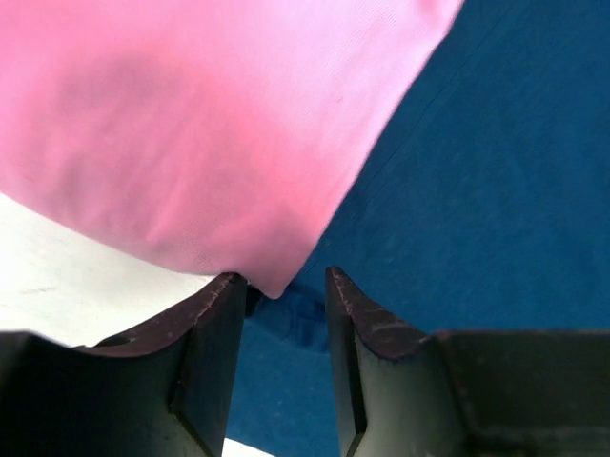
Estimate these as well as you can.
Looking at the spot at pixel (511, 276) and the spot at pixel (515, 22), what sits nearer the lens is the spot at pixel (515, 22).
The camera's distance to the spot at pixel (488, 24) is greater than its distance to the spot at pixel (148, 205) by 2.9 centimetres.
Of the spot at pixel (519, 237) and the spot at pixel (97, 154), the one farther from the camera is the spot at pixel (519, 237).
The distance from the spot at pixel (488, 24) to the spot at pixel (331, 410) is 22.1 centimetres.
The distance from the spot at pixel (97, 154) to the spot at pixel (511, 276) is 21.9 centimetres.
